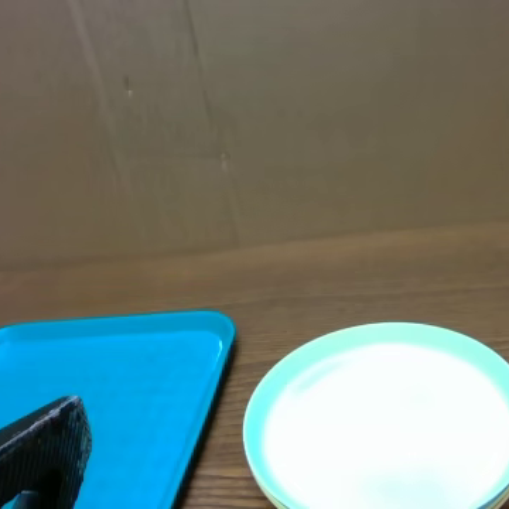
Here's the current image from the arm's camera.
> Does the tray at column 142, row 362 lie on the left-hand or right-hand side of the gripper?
left
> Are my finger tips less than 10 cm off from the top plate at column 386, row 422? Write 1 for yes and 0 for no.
0
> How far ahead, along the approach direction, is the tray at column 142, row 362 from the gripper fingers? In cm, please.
27
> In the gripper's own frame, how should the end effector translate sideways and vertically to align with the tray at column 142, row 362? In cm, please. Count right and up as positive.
(-15, -20)
